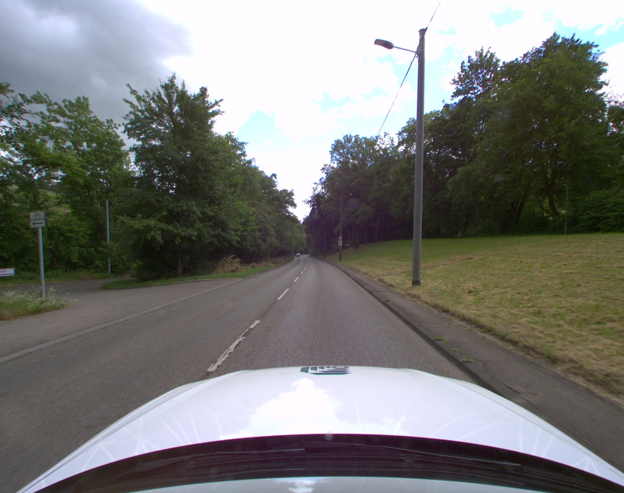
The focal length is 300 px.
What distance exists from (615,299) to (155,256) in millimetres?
21375

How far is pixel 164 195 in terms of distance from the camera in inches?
740

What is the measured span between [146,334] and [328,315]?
3902mm

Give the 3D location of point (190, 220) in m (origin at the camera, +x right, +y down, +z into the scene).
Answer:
(-7.30, -1.51, 18.37)

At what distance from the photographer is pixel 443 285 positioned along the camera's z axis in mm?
10467

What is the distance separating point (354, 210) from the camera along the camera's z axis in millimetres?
55608

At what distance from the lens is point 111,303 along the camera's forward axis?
9.94 meters

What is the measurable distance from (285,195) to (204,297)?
57.7 m

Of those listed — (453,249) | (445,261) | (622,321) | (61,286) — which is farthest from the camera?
(61,286)

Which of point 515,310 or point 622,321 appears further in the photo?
point 515,310

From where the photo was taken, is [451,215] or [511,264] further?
[451,215]

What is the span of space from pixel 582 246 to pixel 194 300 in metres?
15.3

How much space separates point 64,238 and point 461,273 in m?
36.8

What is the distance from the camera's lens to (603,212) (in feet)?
61.6

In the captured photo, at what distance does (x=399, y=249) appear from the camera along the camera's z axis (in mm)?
32838

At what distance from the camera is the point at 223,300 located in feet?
33.2

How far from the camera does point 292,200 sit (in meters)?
76.6

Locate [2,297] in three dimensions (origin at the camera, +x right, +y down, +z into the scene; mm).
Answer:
(-9244, 1530, 9221)

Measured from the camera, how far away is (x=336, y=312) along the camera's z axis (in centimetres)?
774

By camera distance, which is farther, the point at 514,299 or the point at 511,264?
the point at 511,264

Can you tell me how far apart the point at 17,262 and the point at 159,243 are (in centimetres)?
2125

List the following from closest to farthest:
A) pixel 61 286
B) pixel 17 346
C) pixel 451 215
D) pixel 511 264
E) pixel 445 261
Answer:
pixel 17 346, pixel 511 264, pixel 445 261, pixel 61 286, pixel 451 215

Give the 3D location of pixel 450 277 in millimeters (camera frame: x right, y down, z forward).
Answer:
(5477, 1213, 11640)
